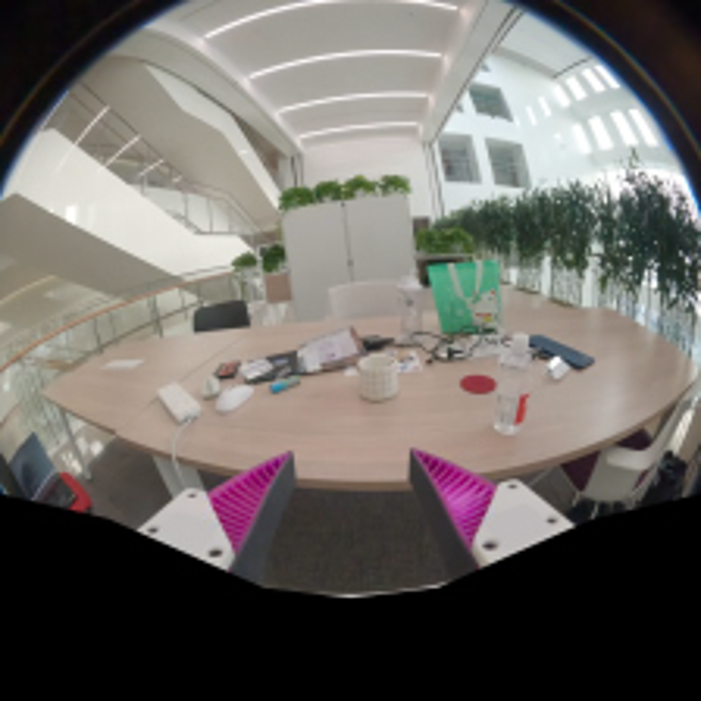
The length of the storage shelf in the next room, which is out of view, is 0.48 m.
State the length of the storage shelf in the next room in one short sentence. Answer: The storage shelf in the next room is 0.48 m long.
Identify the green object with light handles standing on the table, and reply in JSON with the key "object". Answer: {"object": "bag"}
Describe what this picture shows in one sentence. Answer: A fisheye view from a gripper with pink-lined fingers shows a cluttered wooden table in a bright, modern atrium with plants, chairs and a staircase.
Depth estimate for the white cup near (380, 373), please. In cm, please. Answer: 56.6 cm
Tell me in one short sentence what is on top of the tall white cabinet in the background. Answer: Green leafy plants are on top of the cabinet.
